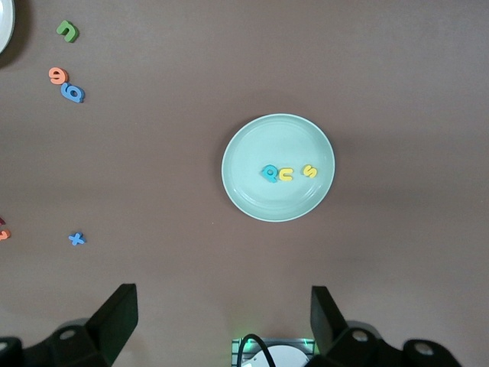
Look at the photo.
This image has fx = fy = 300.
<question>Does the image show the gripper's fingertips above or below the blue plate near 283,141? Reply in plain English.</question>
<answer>In the image, the gripper's fingertips are below the blue plate near 283,141.</answer>
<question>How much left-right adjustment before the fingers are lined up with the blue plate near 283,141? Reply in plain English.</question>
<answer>Seen from the wrist camera, the blue plate near 283,141 is offset from the fingertips by 3.1 inches to the right.</answer>
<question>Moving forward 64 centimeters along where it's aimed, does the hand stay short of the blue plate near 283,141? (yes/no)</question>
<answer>no</answer>
